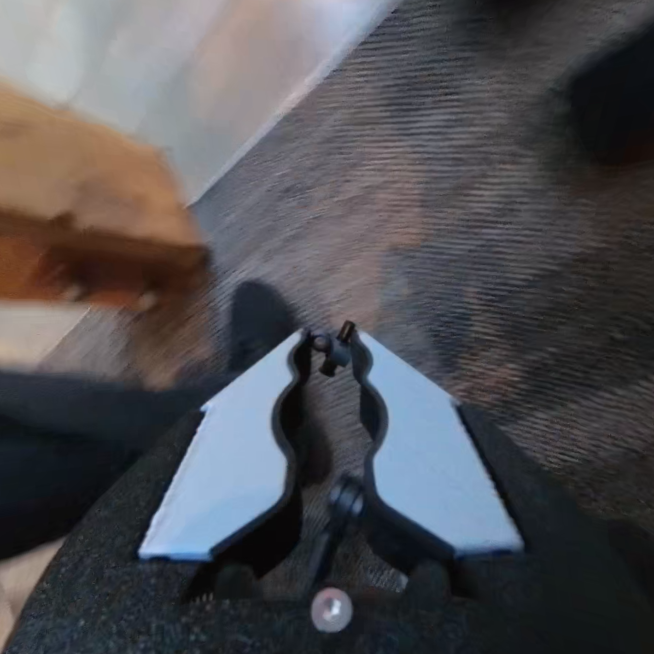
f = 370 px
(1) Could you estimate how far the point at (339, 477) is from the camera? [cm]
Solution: 48.7 cm
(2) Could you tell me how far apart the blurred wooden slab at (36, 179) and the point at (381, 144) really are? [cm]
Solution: 37.1 cm
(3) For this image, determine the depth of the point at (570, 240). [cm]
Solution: 36.5 cm
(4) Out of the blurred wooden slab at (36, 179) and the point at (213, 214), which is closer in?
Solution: the blurred wooden slab at (36, 179)
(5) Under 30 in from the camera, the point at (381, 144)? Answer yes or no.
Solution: yes
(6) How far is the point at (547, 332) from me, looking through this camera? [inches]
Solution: 14.7 in
